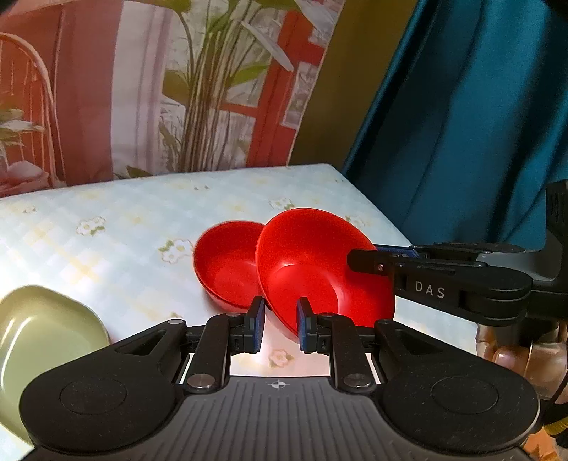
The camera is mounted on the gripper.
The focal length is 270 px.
What's the depth to the spot at (256, 39)? Estimated at 34.9 centimeters.
Does the spot at (59, 246) fall at a range of less than 16 centimeters from the camera? no
In this picture, how far from the camera is the spot at (161, 154)? Roughly 44.4 centimeters.
Please report the distance between the lens and the spot at (241, 368). Its depth is about 23.3 centimeters.
depth of the spot at (449, 169) Approximately 36.2 centimeters.
Judging by depth only, is the spot at (163, 354) nearer to the viewer than the spot at (185, 267)? yes
